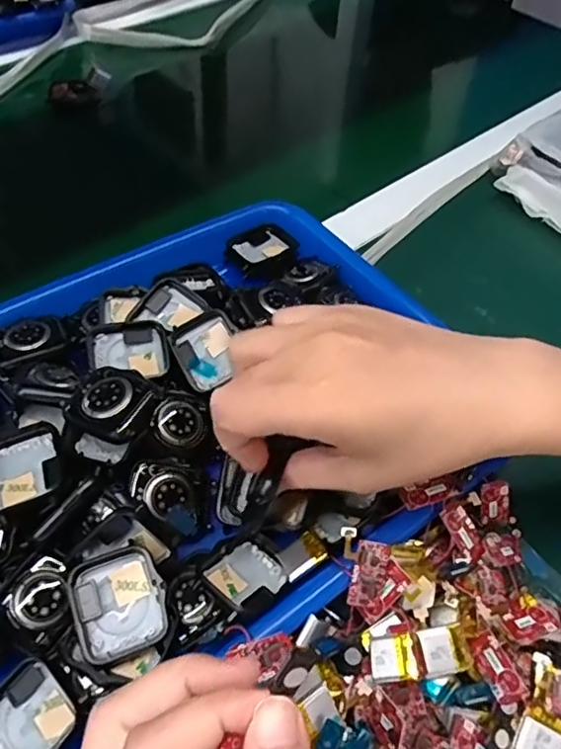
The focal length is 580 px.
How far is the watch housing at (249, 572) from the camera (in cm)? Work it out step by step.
Endpoints: (221, 599), (274, 555)
True size: about 3.2 cm
Size in the image = sqrt((274 - 221)^2 + (599 - 555)^2) = 69 px
Depth = focal length * true size / size in the image = 580 * 3.2 / 69 = 26.9 cm
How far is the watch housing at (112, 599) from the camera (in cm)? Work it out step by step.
Endpoints: (104, 555), (133, 655)
True size: about 4.4 cm
Size in the image = sqrt((133 - 104)^2 + (655 - 555)^2) = 104 px
Depth = focal length * true size / size in the image = 580 * 4.4 / 104 = 24.5 cm
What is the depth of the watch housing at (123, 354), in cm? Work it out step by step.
Endpoints: (88, 350), (168, 351)
True size: about 4.4 cm
Size in the image = sqrt((168 - 88)^2 + (351 - 350)^2) = 80 px
Depth = focal length * true size / size in the image = 580 * 4.4 / 80 = 31.9 cm
